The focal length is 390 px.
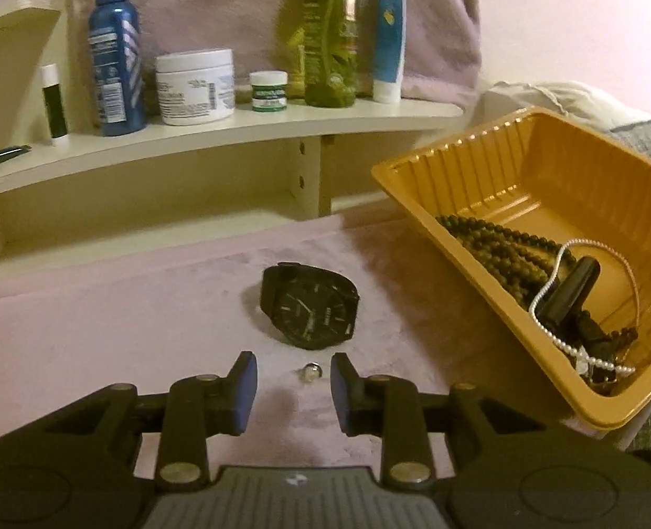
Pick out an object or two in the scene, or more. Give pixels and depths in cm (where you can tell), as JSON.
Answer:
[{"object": "ribbed yellow plastic tray", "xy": [463, 154], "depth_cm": 32.6}, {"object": "pink fuzzy worktop", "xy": [96, 327], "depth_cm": 22.0}, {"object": "tiny silver ring", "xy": [310, 372]}]

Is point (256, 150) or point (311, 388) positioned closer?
point (311, 388)

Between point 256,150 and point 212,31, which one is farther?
point 256,150

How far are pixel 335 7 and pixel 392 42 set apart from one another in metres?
0.071

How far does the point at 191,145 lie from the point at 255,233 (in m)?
0.092

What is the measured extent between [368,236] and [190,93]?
17.9cm

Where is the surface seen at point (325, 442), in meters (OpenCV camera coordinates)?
(0.001, 0.082, 0.169)

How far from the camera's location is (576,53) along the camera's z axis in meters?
0.486

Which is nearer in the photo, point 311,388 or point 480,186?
point 311,388

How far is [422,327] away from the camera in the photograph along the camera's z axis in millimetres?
237

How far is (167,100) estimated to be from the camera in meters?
0.260

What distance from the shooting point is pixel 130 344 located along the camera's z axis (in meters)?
0.211

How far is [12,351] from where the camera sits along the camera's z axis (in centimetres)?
19.1

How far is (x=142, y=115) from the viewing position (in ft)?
0.868

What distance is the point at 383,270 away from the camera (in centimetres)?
28.5

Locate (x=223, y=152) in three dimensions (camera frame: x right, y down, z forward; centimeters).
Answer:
(-9.7, -10.8, 35.9)

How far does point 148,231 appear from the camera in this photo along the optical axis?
33.2 centimetres

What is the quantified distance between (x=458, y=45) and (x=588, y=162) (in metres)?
0.189
